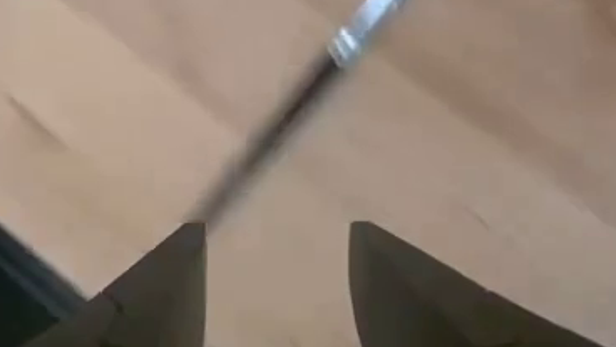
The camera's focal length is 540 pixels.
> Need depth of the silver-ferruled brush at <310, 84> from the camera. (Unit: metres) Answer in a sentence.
The distance from the camera to the silver-ferruled brush at <310, 84> is 0.170 m.
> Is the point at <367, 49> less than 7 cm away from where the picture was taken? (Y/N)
N
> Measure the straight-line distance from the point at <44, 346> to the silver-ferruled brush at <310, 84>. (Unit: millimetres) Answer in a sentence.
Measured point to point, the point at <44, 346> and the silver-ferruled brush at <310, 84> are 126 mm apart.
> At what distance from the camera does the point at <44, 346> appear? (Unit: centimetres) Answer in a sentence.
The z-distance from the camera to the point at <44, 346> is 5.7 cm.
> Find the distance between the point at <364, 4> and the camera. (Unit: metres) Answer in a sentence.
Seen from the camera, the point at <364, 4> lies at a depth of 0.158 m.
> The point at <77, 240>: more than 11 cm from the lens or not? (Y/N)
Y
